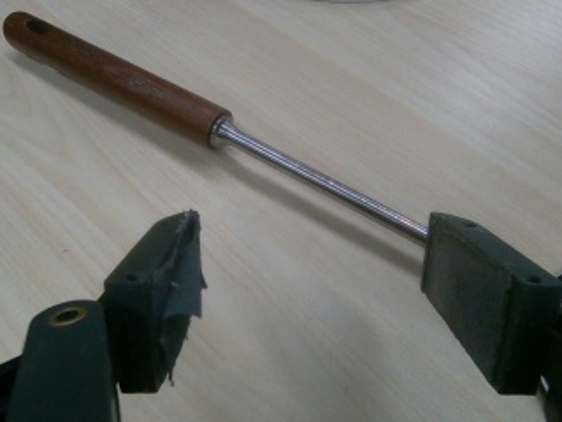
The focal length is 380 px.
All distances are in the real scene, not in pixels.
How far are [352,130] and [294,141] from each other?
0.028m

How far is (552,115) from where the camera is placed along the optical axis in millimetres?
188

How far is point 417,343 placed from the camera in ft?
0.426

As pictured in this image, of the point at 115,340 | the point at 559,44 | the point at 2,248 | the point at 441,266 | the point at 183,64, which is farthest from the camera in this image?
the point at 559,44

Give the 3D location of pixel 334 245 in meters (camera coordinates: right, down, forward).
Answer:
(0.020, 0.013, 0.146)

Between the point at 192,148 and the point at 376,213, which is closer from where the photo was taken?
the point at 376,213

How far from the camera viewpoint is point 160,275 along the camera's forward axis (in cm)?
7.0

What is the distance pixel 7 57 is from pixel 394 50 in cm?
19.8

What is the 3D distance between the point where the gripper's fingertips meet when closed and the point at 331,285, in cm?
3.4

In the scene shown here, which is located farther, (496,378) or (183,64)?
(183,64)

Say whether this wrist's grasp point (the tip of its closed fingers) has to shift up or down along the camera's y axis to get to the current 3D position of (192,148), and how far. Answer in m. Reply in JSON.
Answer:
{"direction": "up", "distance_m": 0.033}

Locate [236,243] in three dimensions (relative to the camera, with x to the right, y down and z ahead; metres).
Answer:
(-0.017, 0.012, 0.144)

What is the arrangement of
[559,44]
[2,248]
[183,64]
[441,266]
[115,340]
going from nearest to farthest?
1. [115,340]
2. [441,266]
3. [2,248]
4. [183,64]
5. [559,44]

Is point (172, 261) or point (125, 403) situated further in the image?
point (125, 403)

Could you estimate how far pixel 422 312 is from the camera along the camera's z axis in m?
0.135

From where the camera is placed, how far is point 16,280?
132mm

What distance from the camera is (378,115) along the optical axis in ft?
0.594

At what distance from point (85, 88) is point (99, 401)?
0.170 meters

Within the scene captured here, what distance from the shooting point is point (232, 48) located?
199mm

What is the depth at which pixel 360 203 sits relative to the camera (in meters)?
0.145

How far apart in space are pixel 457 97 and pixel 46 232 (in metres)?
0.194

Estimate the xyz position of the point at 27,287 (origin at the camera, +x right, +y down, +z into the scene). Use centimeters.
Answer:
(-8.9, 2.7, 13.2)

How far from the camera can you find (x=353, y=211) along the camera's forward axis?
0.504ft

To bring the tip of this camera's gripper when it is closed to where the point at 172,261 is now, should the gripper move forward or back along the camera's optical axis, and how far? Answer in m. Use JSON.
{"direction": "back", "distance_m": 0.036}

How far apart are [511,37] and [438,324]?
17.8 cm

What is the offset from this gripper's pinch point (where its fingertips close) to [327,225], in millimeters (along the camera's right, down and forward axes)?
(11, -1, 38)

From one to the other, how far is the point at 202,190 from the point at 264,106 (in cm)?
5.4
